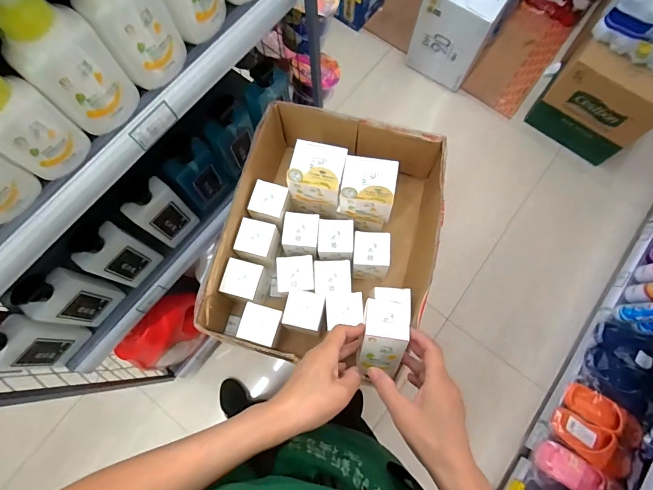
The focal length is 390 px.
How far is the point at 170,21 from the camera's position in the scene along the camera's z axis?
46.1cm

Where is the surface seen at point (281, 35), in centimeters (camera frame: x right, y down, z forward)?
(-8.9, -41.5, 75.7)

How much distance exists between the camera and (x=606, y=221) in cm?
150.4

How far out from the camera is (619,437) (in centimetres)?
111.9

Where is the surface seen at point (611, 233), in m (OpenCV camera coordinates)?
(1.108, -0.046, 1.490)

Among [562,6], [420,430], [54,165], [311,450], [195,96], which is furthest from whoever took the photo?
[562,6]

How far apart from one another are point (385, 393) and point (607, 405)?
1.14 meters

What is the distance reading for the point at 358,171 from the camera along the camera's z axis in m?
0.56

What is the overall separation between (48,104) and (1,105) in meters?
0.04

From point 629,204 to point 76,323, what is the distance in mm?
1863

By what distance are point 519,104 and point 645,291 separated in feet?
2.85

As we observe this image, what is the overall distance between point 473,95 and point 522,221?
593 millimetres

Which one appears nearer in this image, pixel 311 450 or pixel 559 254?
pixel 311 450

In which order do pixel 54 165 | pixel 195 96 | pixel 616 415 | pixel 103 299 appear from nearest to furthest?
pixel 54 165, pixel 195 96, pixel 103 299, pixel 616 415

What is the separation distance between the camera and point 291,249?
24.48 inches

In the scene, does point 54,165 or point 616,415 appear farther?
point 616,415

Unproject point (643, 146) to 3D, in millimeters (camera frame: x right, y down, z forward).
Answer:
(1283, -400, 1543)

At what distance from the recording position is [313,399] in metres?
0.37

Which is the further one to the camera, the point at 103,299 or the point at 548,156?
the point at 548,156

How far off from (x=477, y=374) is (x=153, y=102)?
126.8 centimetres

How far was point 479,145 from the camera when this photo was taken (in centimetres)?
160.1

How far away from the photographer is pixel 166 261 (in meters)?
0.80

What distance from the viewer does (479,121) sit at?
162.2 centimetres
